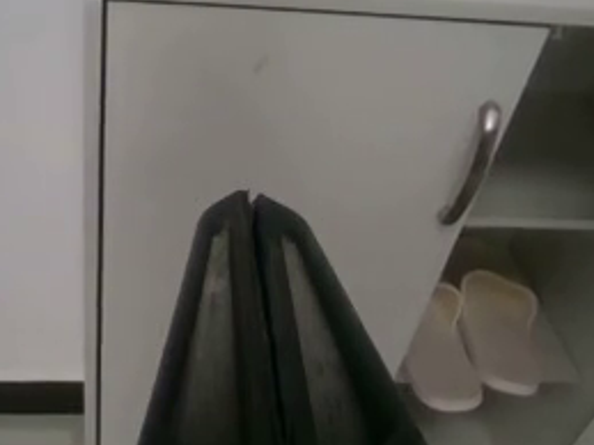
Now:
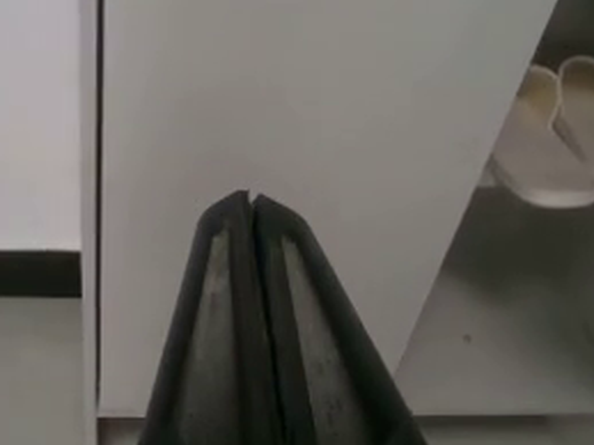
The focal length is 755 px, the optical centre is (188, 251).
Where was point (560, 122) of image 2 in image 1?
[462, 324]
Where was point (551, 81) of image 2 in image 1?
[454, 294]
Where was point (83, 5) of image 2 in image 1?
[93, 341]
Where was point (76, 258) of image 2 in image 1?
[80, 384]
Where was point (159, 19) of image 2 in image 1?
[145, 344]
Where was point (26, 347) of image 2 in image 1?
out of view
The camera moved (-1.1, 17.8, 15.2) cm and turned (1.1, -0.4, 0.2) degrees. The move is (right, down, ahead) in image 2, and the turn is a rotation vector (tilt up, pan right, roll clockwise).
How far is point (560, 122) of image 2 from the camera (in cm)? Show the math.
In image 1: (462, 324)
Lens distortion: small
With the camera's turn undone = (462, 324) rotated by (-1.1, 0.4, -0.2) degrees = (469, 338)
Parallax in y = 338 - 122 = 216 px
Pixels from centre = 338 - 251 = 87 px
Depth = (focal length · move down - pixels from centre · move ahead) / parallax = (755 · 17.8 - 87 · 15.2) / 216 = (13439 - 1322.4) / 216 = 12116.6 / 216 = 56.1 cm
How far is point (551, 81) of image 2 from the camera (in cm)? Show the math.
In image 1: (454, 294)
Lens distortion: small
With the camera's turn undone = (454, 294) rotated by (-1.1, 0.4, -0.2) degrees = (460, 308)
Parallax in y = 308 - 81 = 227 px
Pixels from centre = 308 - 251 = 57 px
Depth = (focal length · move down - pixels from centre · move ahead) / parallax = (755 · 17.8 - 57 · 15.2) / 227 = (13439 - 866.4) / 227 = 12572.6 / 227 = 55.4 cm
